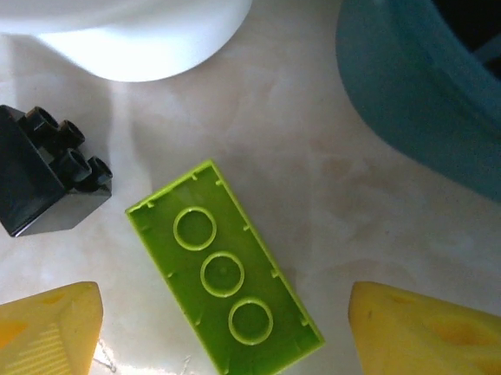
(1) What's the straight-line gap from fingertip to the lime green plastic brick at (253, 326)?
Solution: 0.6 inches
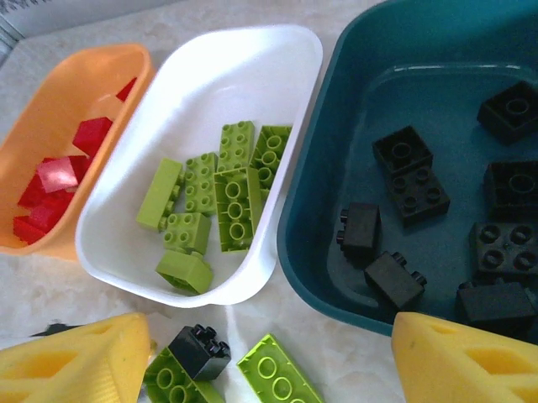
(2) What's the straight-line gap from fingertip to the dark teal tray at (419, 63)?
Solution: 11.0 inches
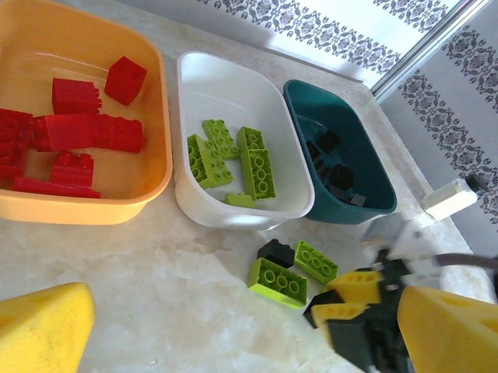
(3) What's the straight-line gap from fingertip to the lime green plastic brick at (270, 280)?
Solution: 9.6 inches
